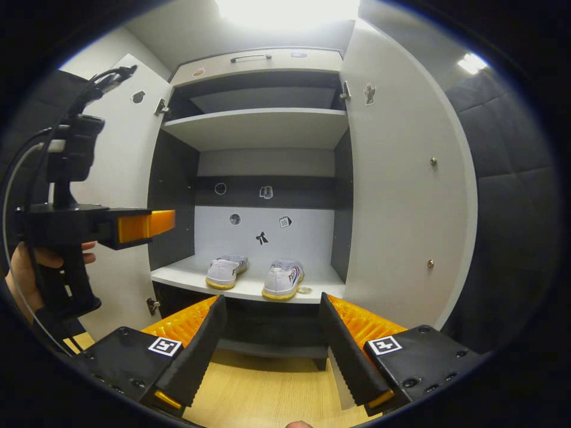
[INFO] tall white-and-grey shoe cabinet (x, y): (259,128)
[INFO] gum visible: no
